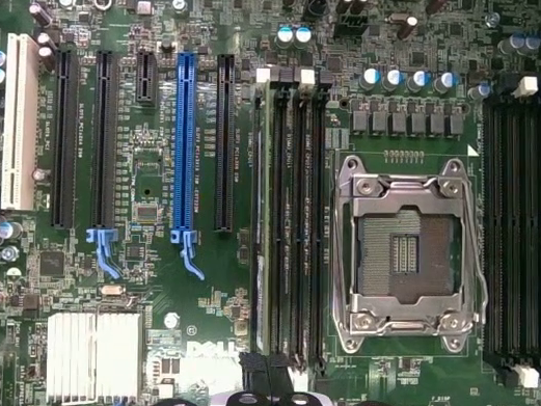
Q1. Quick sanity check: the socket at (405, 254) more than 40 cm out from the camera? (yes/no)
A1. no

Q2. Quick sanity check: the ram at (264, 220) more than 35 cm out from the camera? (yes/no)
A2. no

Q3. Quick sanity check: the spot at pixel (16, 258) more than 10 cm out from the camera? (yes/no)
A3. yes

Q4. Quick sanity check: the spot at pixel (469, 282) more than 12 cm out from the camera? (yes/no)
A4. yes

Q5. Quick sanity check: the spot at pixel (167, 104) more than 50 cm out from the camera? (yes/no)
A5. no

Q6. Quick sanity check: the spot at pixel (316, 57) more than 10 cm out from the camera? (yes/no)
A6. yes

